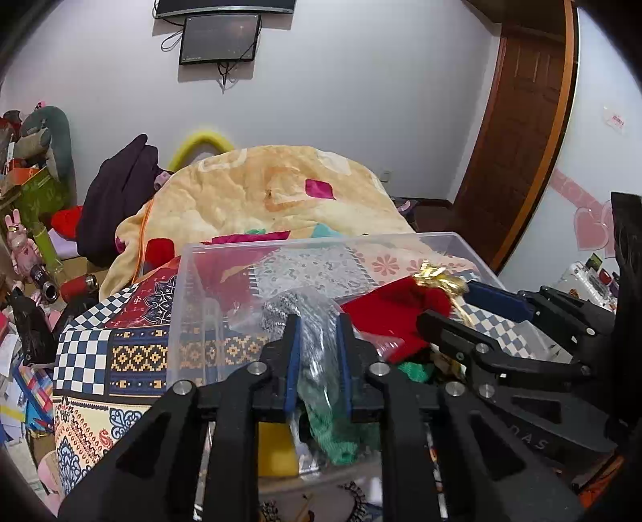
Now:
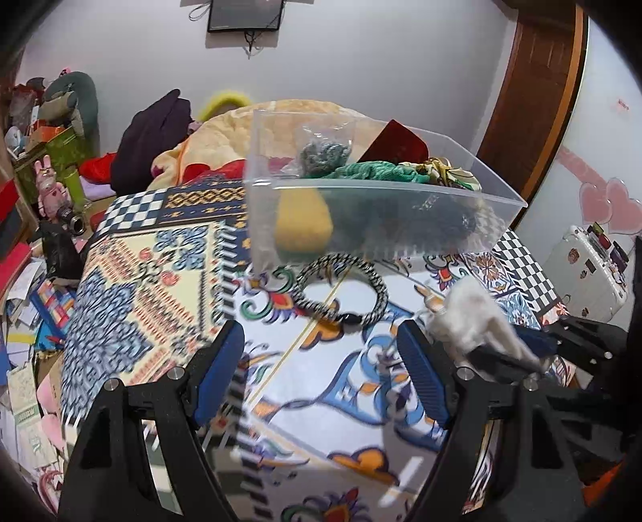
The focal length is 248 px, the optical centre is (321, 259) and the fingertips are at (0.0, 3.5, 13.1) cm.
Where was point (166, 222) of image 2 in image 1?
[115, 394]
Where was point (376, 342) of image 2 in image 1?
out of view
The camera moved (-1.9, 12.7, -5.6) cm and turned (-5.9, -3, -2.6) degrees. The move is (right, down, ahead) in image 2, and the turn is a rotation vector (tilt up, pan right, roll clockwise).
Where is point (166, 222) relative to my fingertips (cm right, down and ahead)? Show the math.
Same point in image 1: (115, 394)
Lens distortion: too large to triangulate
Estimated depth ≈ 20.2 cm
Right of the camera ≈ -14.9 cm
Down from the camera ≈ -3.6 cm
Offset = (right, down, depth) − fingertips = (-14.9, -3.6, 20.2) − (0.0, 3.5, 13.1) = (-14.9, -7.1, 7.1) cm
If I closed now, would that point be between the fingertips? no
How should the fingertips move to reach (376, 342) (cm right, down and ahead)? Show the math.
Same point in image 1: out of view, so can't triangulate
Estimated depth ≈ 15.1 cm
Right of the camera ≈ 3.6 cm
Down from the camera ≈ 5.4 cm
Offset = (right, down, depth) − fingertips = (3.6, 5.4, 15.1) − (0.0, 3.5, 13.1) = (3.6, 1.9, 2.0) cm
If I closed now, would that point be between the fingertips? no
